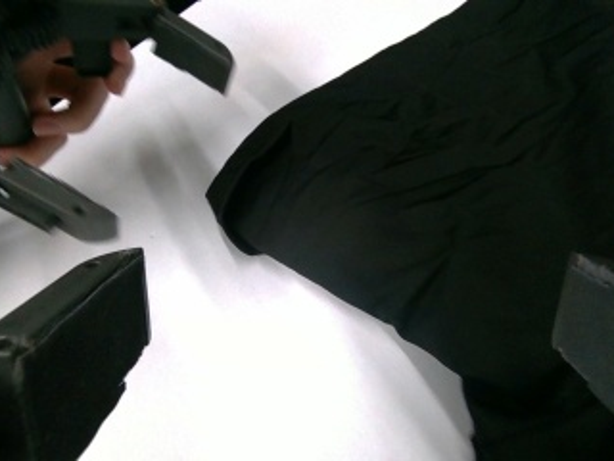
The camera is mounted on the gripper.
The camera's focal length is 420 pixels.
Distance (the surface at [519, 410], the surface at [18, 417])	13.0 centimetres
distance camera to the surface at [16, 183]	15.1 centimetres
the surface at [519, 410] z-depth	12.7 centimetres
depth reading for the surface at [488, 216]	16.5 centimetres
depth of the surface at [409, 64]	22.8 centimetres
